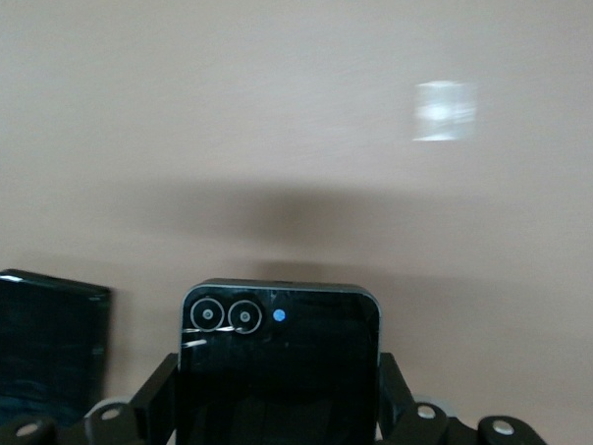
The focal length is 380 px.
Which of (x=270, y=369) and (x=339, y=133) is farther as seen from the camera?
(x=339, y=133)

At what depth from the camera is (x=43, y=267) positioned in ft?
0.77

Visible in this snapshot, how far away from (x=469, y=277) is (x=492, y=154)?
6.9 centimetres

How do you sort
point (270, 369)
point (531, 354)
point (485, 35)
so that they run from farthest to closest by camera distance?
point (531, 354), point (485, 35), point (270, 369)

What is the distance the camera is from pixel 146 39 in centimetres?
20.3

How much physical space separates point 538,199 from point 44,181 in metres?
0.28

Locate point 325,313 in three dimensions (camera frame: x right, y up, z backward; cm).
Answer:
(1.0, -3.3, -13.7)

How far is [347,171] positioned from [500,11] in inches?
4.32

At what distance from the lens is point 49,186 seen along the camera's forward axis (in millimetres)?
223

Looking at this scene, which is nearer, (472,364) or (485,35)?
(485,35)

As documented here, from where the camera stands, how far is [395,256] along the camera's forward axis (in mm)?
215

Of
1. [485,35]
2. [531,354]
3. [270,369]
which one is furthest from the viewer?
[531,354]

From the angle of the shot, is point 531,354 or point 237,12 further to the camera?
point 531,354

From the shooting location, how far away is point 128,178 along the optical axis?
0.717 ft

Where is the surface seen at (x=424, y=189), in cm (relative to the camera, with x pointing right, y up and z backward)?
(7.0, 1.8, -20.7)

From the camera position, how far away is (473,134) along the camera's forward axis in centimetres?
19.9

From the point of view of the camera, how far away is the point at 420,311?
0.22m

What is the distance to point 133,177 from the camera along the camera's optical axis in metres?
0.22

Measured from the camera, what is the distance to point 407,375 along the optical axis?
0.23 m

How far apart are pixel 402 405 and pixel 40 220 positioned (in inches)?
8.79

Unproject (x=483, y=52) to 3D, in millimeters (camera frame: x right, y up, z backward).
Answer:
(96, 87, -192)

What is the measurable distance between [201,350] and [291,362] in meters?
0.03

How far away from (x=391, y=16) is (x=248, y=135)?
0.10m
